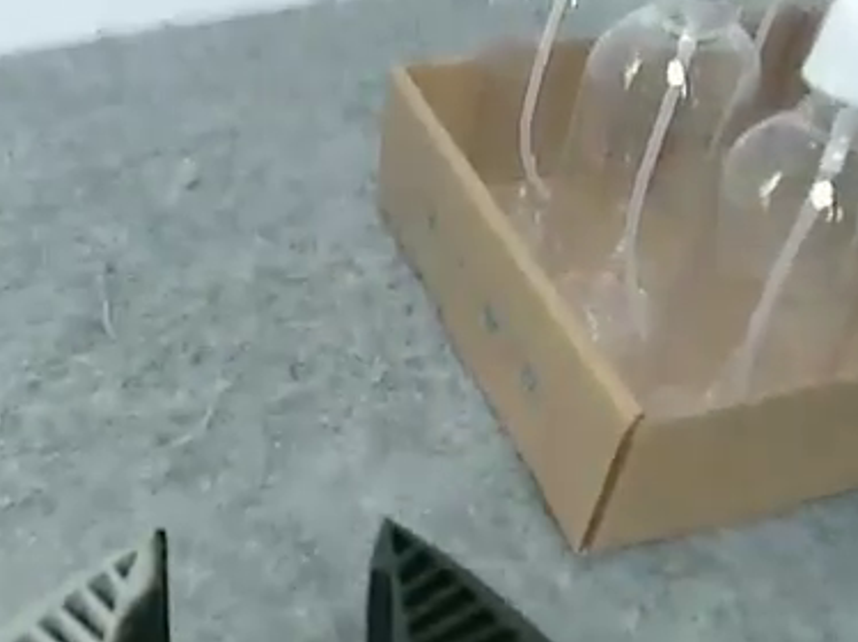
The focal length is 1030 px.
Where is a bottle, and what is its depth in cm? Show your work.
Position in the image: (668, 81)
Opposite edges: (585, 67), (739, 121)
Span in pixels = √((739 − 585)² + (121 − 67)²) = 163 px
Real span ≈ 4.1 cm
Distance from the camera = focal length × real span / span in pixels = 1030 × 4.1 / 163 = 25.9 cm
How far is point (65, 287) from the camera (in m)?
0.356
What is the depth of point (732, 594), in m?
0.268
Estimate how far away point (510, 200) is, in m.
0.376
